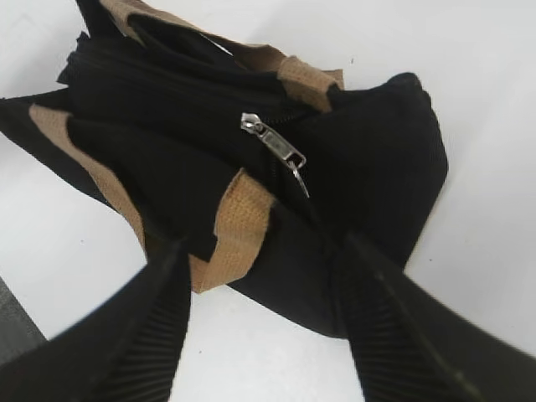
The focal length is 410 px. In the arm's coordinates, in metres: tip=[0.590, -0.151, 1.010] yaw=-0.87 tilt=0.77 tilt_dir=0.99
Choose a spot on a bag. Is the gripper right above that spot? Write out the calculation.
Bag: pixel (280, 184)
Spot straight below the gripper: (315, 291)
Gap right in the picture ~ -0.008 m
Gap up in the picture ~ 0.048 m
Picture right, in the arm's axes = (cos(yaw), sin(yaw)) = (cos(-0.87), sin(-0.87)) = (0.645, -0.764)
Picture up, in the arm's axes = (-sin(yaw), cos(yaw)) = (0.764, 0.645)
Move = gap right * picture right + gap up * picture up = -0.008 * (0.645, -0.764) + 0.048 * (0.764, 0.645) = (0.032, 0.037) m
Goal = tip + move = (0.590, -0.151) + (0.032, 0.037) = (0.622, -0.114) m
Distance to move = sqrt(0.032**2 + 0.037**2) = 0.049 m
Lined up (within 0.02 m)? 0.049 >= 0.02, so no
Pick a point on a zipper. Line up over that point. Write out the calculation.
Zipper: pixel (280, 146)
Spot straight below the gripper: (315, 291)
Gap right in the picture ~ -0.006 m
Gap up in the picture ~ 0.061 m
Picture right, in the arm's axes = (cos(yaw), sin(yaw)) = (cos(-0.87), sin(-0.87)) = (0.645, -0.764)
Picture up, in the arm's axes = (-sin(yaw), cos(yaw)) = (0.764, 0.645)
Move = gap right * picture right + gap up * picture up = -0.006 * (0.645, -0.764) + 0.061 * (0.764, 0.645) = (0.043, 0.044) m
Goal = tip + move = (0.590, -0.151) + (0.043, 0.044) = (0.633, -0.107) m
Distance to move = sqrt(0.043**2 + 0.044**2) = 0.062 m
Lined up before the move (within 0.02 m)? 0.062 >= 0.02, so no
